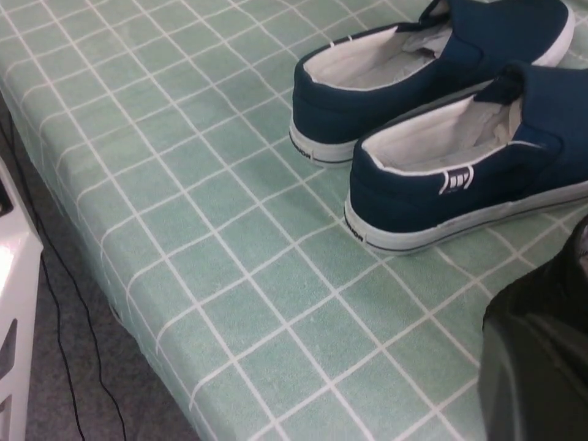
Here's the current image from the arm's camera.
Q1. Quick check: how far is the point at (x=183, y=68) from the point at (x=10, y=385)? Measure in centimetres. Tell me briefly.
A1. The real-world distance between the point at (x=183, y=68) and the point at (x=10, y=385) is approximately 31.2 centimetres.

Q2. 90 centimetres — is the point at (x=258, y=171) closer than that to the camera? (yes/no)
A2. yes

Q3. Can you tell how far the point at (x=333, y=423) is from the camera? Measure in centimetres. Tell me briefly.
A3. Looking through the camera, the point at (x=333, y=423) is about 31.9 centimetres away.

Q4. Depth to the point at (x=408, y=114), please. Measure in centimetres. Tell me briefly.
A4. In camera coordinates, the point at (x=408, y=114) has a depth of 40.1 centimetres.

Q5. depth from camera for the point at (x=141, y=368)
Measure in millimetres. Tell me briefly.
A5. The distance from the camera to the point at (x=141, y=368) is 1087 millimetres.

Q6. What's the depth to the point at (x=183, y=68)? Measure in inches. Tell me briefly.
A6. Measured from the camera, the point at (x=183, y=68) is 20.4 inches away.

